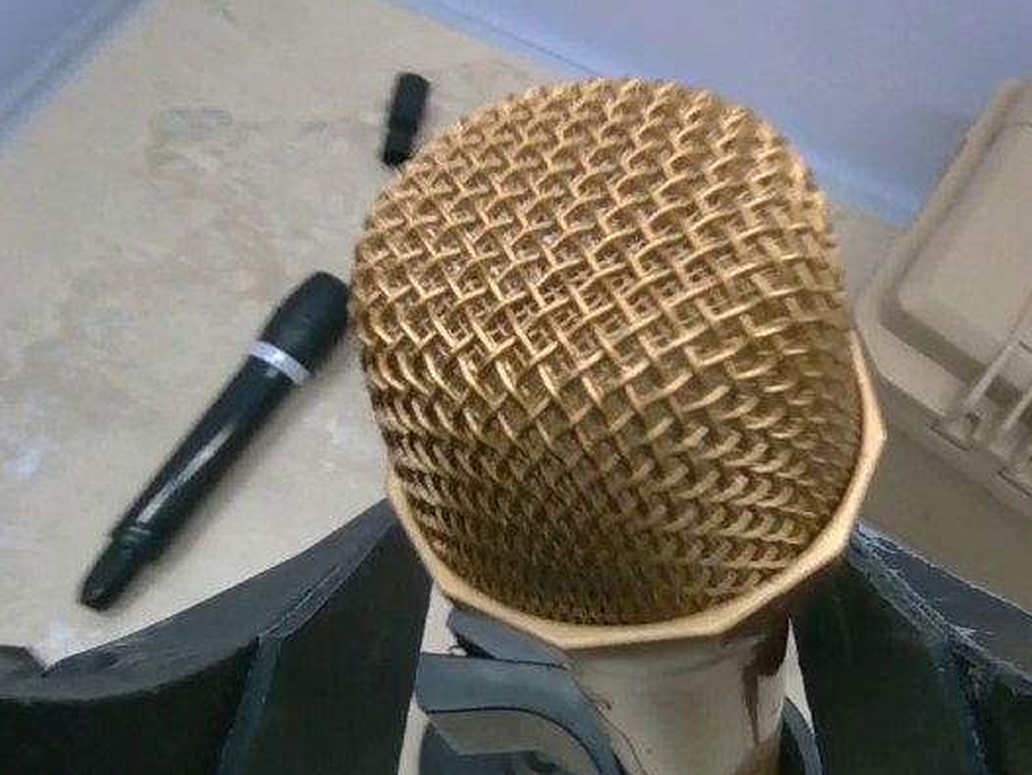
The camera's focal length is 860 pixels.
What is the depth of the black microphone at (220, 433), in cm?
49.4
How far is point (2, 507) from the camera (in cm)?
48.9
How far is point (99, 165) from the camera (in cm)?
59.0
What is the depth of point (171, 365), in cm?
54.1
